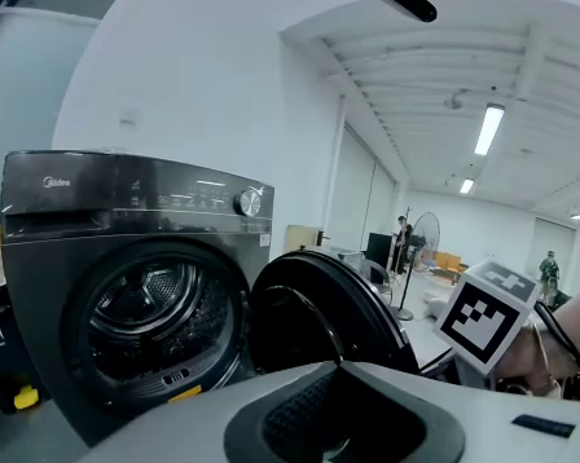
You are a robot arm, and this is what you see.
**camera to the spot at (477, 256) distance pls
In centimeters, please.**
347.4

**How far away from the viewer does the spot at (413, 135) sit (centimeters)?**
277.8

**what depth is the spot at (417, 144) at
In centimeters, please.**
299.1

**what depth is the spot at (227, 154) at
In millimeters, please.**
1353

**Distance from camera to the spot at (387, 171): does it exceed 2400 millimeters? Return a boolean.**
True

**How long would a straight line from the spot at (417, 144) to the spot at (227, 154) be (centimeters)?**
333.1

